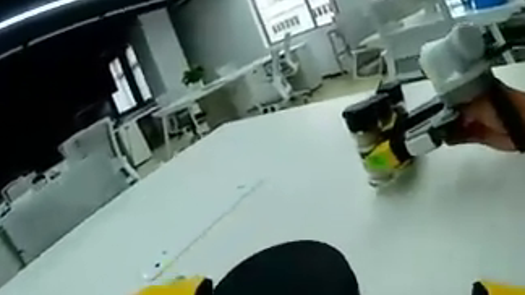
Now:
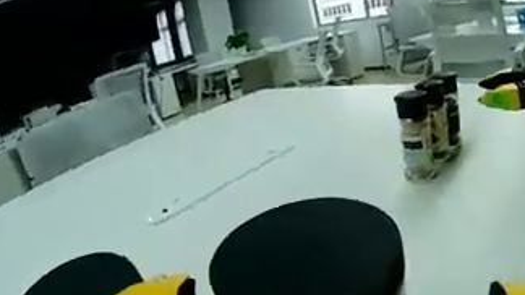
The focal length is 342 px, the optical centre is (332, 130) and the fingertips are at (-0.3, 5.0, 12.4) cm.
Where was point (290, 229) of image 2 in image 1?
[266, 272]
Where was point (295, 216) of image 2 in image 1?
[269, 258]
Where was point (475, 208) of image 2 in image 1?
[440, 203]
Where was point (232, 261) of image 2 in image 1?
out of view
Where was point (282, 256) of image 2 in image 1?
out of view
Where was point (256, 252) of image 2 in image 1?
out of view
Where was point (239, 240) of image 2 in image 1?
[226, 289]
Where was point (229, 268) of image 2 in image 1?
out of view
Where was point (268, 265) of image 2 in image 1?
out of view
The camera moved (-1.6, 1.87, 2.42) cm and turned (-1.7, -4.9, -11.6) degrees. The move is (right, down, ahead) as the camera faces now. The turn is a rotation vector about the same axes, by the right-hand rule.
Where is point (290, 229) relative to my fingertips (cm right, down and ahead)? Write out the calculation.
Match in image 1: (266, 272)
Lens distortion: too large to triangulate
Depth by eye ≈ 15.2 cm
Right of the camera = (x - centre x) * depth / focal length = (290 - 332) * 15.2 / 342 = -1.9 cm
Down from the camera = (y - centre y) * depth / focal length = (229 - 130) * 15.2 / 342 = 4.4 cm
From the fingertips = (right, down, depth) - fingertips = (-1.9, 4.4, 15.2) - (-0.3, 5.0, 12.4) = (-1.6, -0.6, 2.8) cm
Would the fingertips close on that exact spot? no
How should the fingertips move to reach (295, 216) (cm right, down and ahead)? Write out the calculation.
Match in image 1: (269, 258)
Lens distortion: too large to triangulate
Depth by eye ≈ 16.3 cm
Right of the camera = (x - centre x) * depth / focal length = (295 - 332) * 16.3 / 342 = -1.8 cm
Down from the camera = (y - centre y) * depth / focal length = (216 - 130) * 16.3 / 342 = 4.1 cm
From the fingertips = (right, down, depth) - fingertips = (-1.8, 4.1, 16.3) - (-0.3, 5.0, 12.4) = (-1.5, -0.9, 3.9) cm
Would the fingertips close on that exact spot? no
